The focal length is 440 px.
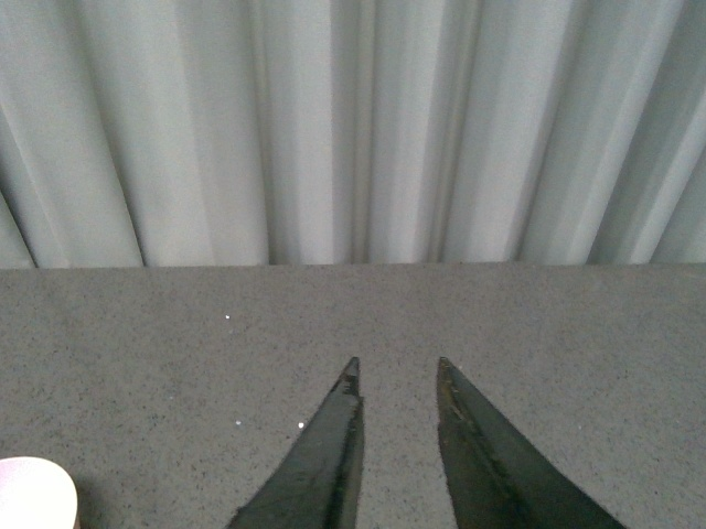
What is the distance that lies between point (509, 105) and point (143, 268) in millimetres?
530

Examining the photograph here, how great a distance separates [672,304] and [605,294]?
83mm

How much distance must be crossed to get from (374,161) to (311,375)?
0.30 m

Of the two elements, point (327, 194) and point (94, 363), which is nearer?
point (94, 363)

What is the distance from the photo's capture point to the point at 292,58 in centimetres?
48.4

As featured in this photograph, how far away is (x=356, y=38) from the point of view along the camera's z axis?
19.51 inches

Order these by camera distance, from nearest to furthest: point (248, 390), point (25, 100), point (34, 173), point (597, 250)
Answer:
1. point (248, 390)
2. point (25, 100)
3. point (34, 173)
4. point (597, 250)

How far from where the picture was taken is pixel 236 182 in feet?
1.82

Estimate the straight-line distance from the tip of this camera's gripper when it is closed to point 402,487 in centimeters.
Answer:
29.7

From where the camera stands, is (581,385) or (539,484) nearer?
(539,484)

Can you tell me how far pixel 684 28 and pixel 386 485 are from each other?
598 mm

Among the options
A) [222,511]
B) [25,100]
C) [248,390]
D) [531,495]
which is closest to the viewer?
[531,495]

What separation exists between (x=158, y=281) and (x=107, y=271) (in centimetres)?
8.1

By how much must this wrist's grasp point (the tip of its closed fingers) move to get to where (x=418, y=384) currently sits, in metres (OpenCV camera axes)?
(0.058, 0.094, 0.346)

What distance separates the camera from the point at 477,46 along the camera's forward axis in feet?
1.72

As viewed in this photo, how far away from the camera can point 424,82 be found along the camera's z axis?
1.665ft

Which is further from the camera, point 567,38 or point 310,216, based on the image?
point 310,216

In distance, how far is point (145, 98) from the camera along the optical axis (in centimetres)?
49.2

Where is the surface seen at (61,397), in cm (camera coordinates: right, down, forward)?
(-28.4, 12.4, 42.2)

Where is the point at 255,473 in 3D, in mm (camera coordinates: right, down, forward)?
(-81, 169, 361)

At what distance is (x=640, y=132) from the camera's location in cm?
57.8

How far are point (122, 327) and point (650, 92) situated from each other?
2.285 feet

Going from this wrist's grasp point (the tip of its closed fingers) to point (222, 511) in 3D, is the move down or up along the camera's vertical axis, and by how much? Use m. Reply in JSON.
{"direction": "down", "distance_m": 0.163}

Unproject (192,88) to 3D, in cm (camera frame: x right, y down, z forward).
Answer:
(-17.6, -19.8, 47.8)

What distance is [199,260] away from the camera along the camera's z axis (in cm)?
61.5

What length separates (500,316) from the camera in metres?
0.54

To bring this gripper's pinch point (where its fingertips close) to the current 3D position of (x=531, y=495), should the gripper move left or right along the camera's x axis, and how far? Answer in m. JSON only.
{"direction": "right", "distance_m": 0.018}
